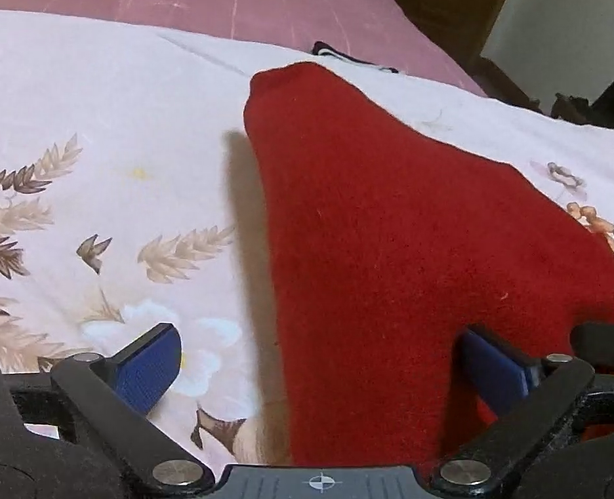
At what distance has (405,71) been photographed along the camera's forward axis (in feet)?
3.663

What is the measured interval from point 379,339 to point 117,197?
0.160 m

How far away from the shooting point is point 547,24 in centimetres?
269.5

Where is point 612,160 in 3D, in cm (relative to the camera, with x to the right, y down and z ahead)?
(34.7, -9.6, 47.1)

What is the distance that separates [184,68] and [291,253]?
242 mm

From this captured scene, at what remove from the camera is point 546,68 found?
2.735 m

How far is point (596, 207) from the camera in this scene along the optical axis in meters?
0.380

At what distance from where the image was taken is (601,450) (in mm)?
60

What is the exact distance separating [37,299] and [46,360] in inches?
1.23

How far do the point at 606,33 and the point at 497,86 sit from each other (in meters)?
0.936

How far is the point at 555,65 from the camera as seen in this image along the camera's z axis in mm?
2653

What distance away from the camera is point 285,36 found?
1081 millimetres

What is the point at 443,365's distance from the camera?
142mm

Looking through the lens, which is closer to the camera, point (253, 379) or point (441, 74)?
point (253, 379)

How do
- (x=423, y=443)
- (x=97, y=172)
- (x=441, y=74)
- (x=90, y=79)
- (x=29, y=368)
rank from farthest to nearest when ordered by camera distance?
(x=441, y=74) → (x=90, y=79) → (x=97, y=172) → (x=29, y=368) → (x=423, y=443)

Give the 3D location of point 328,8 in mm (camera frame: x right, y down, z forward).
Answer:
(61, -731, 1357)

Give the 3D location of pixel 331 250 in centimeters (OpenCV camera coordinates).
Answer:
(0.9, 0.0, 17.1)

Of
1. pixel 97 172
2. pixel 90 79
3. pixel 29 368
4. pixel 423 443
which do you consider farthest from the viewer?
pixel 90 79

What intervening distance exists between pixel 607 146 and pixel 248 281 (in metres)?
0.493

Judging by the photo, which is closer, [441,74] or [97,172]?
[97,172]

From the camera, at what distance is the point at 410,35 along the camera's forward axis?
140.7 cm

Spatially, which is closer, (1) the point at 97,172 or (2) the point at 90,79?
(1) the point at 97,172

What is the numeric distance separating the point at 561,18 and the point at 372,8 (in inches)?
73.70
